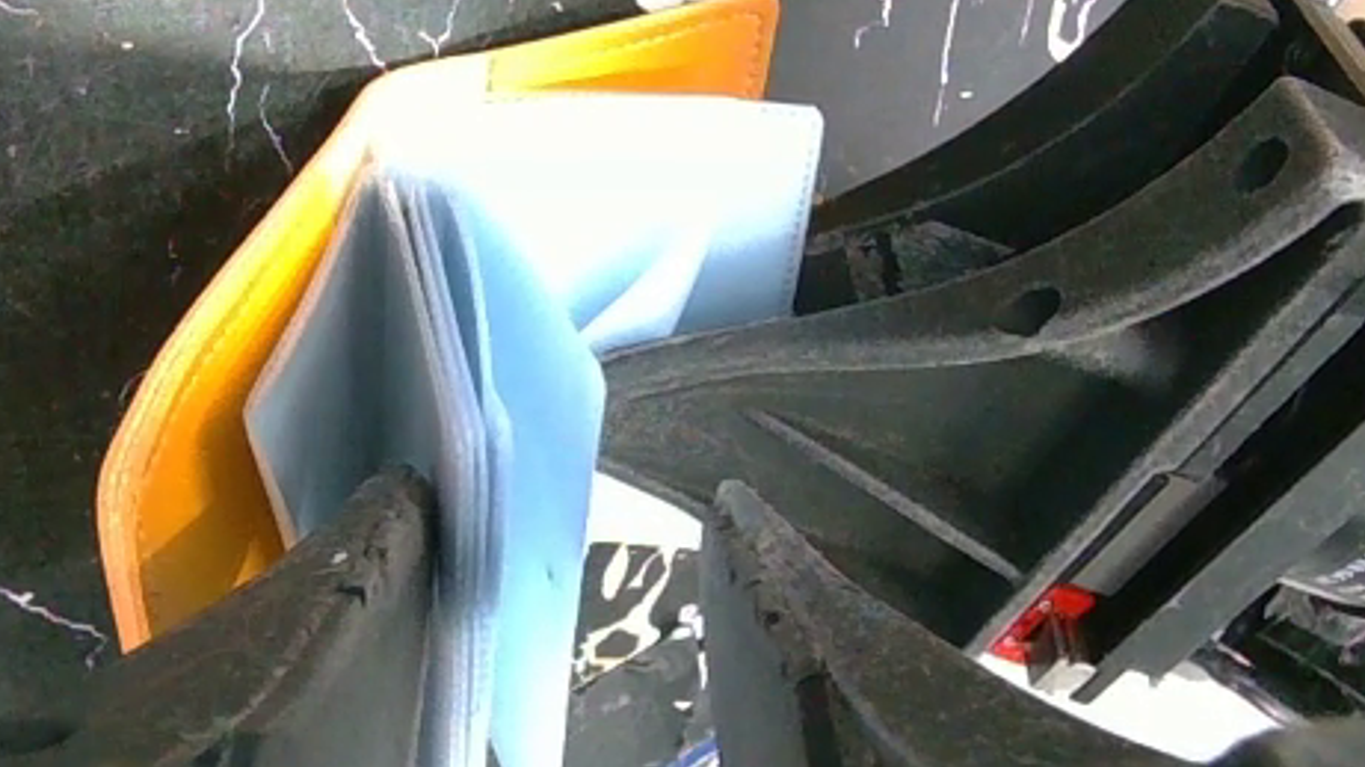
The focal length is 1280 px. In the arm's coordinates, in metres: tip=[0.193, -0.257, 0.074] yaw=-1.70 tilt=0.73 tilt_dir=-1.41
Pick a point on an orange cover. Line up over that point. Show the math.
Orange cover: at (190, 540)
Spot straight below the gripper: (297, 257)
Error right in the image: about -0.032 m
Error up in the image: about -0.021 m
Image right, in the arm's axes = (cos(yaw), sin(yaw)) = (cos(-1.70), sin(-1.70)) = (-0.129, -0.992)
Image up, in the arm's axes = (-sin(yaw), cos(yaw)) = (0.992, -0.129)
Move = error right * image right + error up * image up = -0.032 * (-0.129, -0.992) + (-0.021) * (0.992, -0.129) = (-0.017, 0.034) m
Target = tip + move = (0.193, -0.257) + (-0.017, 0.034) = (0.176, -0.223) m
Length of the move = sqrt((-0.017)^2 + 0.034^2) = 0.038 m
Lined up before the move (within 0.02 m)? 0.038 >= 0.02, so no
